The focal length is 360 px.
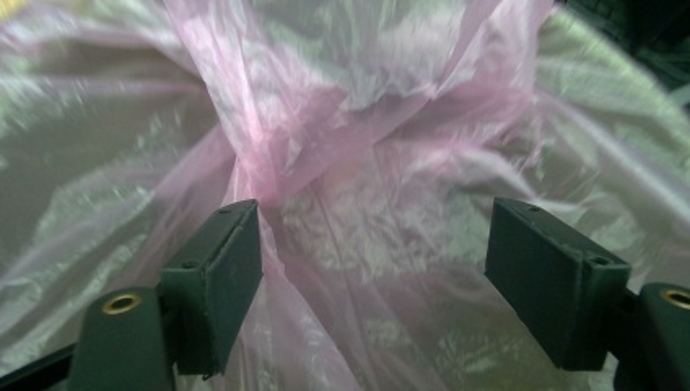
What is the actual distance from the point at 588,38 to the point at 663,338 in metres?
0.119

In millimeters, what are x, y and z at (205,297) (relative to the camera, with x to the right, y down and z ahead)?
(-26, 19, 65)

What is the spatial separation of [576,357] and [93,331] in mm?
88

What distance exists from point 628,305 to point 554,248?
1.6cm

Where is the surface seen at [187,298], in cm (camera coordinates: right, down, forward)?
(-2.9, 1.9, 6.5)

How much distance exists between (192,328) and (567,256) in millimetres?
75

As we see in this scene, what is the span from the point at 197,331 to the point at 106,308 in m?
0.016

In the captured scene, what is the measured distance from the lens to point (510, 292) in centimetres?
9.1

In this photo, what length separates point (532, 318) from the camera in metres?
0.081

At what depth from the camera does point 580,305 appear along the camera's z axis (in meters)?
0.068

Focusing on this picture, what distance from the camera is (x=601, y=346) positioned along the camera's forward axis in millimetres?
69

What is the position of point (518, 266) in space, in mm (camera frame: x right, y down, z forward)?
(43, 18, 87)

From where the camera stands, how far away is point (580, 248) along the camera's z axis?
0.072 m

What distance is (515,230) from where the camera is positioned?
89mm

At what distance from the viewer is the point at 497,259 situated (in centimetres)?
9.9

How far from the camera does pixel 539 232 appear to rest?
80 millimetres

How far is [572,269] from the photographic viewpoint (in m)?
0.069
